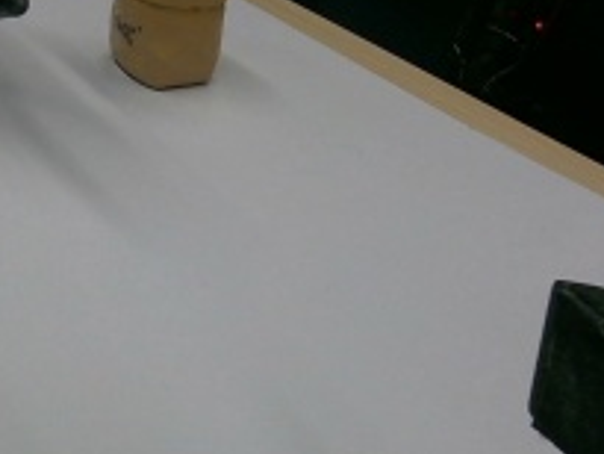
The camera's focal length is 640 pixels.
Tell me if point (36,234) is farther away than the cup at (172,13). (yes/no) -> No.
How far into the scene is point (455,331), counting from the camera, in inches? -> Around 12.1 in.
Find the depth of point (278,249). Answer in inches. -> Around 12.8 in.
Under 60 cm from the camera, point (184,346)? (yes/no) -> Yes.
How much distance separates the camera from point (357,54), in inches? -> Around 25.2 in.
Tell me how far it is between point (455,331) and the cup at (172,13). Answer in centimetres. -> Around 26.1 cm.
